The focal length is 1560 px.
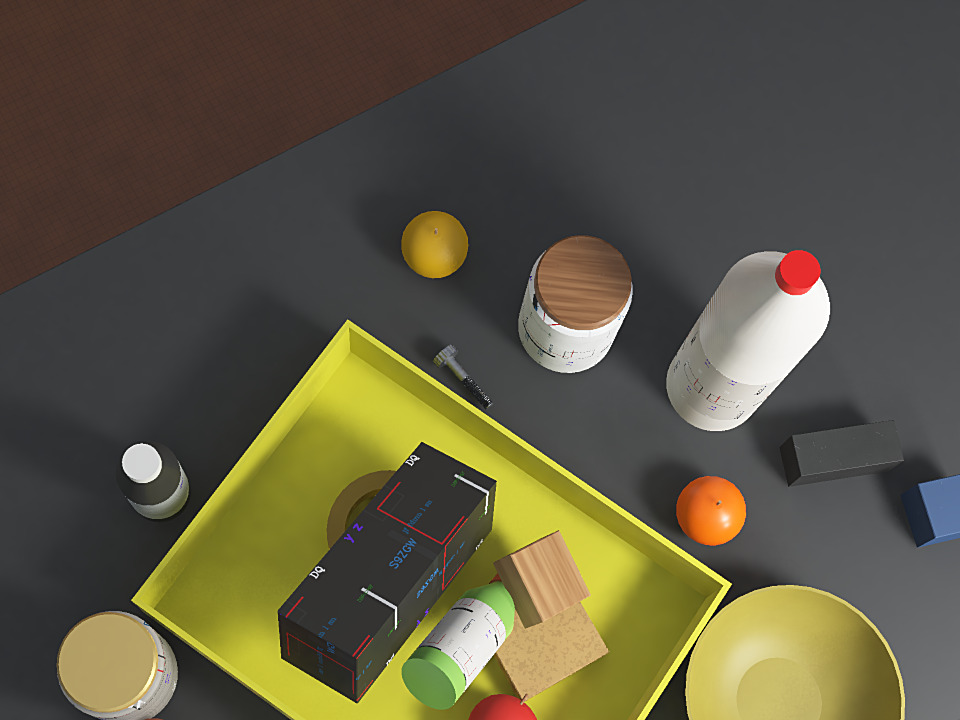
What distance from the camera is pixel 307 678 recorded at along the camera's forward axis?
1344mm

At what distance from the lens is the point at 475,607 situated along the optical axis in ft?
4.20

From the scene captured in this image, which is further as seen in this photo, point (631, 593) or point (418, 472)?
point (631, 593)

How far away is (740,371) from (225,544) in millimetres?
473

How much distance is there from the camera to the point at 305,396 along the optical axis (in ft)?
4.52

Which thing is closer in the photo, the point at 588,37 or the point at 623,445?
the point at 623,445

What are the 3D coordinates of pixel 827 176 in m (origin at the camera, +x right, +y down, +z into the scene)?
(0.337, -0.178, 1.515)

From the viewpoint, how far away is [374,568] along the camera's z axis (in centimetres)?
123.3

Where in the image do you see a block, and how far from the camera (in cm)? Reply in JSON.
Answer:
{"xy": [841, 453], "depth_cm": 138.7}

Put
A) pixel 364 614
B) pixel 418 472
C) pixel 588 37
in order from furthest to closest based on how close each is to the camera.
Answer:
pixel 588 37
pixel 418 472
pixel 364 614

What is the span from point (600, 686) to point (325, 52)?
1.16m

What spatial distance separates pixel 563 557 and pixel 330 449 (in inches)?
9.34

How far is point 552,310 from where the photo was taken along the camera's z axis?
1.32 metres

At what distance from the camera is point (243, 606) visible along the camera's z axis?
1.36 metres

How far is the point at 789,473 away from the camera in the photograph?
55.62 inches

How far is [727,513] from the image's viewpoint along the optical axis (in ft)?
4.45

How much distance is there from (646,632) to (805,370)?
0.953 feet

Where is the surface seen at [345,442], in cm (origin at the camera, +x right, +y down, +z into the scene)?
(-12.1, 7.4, 140.6)
